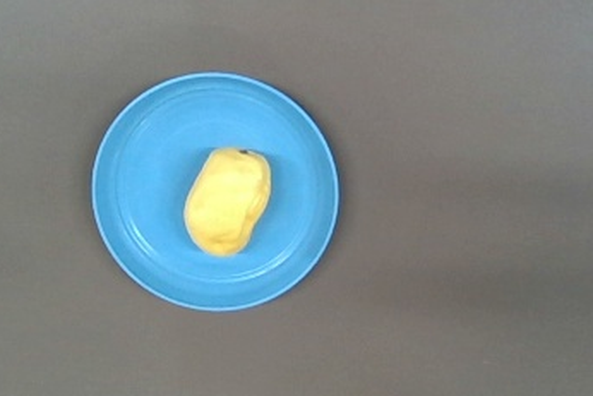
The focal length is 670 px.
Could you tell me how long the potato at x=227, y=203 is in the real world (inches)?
3.4 in
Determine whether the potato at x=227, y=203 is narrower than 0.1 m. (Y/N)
Y
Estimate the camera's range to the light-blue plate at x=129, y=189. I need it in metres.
0.548 m
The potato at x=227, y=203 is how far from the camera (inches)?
20.1 in
